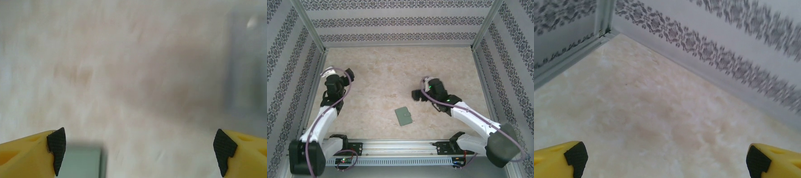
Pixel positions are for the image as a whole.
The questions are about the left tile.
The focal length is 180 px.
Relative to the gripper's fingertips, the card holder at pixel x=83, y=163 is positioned 68 mm to the left, 127 mm down and 81 mm forward.
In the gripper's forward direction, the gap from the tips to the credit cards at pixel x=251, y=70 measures 119 mm.
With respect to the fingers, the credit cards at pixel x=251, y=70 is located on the right.
